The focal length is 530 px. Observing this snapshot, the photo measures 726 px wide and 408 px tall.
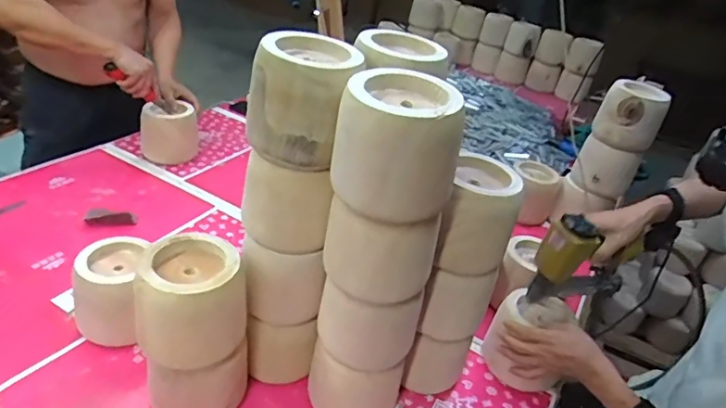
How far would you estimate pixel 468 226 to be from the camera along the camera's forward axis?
0.676m

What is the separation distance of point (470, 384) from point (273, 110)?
0.598 metres

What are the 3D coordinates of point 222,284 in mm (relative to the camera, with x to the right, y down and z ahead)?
(-169, 97, 634)

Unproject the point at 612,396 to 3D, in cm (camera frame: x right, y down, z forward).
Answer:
(37.6, 28.9, 79.1)

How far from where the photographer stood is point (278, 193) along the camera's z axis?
2.171 ft

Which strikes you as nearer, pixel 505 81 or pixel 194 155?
pixel 194 155

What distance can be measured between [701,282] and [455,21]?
1296mm

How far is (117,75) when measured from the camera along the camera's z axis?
1179 millimetres

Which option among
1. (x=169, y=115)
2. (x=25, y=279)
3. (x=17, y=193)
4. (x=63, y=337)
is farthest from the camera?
(x=169, y=115)

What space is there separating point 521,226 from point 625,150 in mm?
299

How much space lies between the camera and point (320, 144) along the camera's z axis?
0.605 m

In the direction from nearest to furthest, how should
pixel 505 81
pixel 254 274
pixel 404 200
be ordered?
pixel 404 200, pixel 254 274, pixel 505 81

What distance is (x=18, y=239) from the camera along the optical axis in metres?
1.011

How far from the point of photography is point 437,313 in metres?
0.780

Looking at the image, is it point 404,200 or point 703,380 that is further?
point 703,380

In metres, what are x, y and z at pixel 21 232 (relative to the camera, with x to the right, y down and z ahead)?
(-0.670, 0.055, 1.032)

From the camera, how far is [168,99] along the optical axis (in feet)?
4.358

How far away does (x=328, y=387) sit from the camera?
762mm

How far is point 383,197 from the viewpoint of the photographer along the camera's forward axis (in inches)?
21.29

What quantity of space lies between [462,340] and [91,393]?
0.560 metres

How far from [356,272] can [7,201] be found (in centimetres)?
87.9

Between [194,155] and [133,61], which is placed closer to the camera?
[133,61]

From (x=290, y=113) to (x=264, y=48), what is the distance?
81 mm
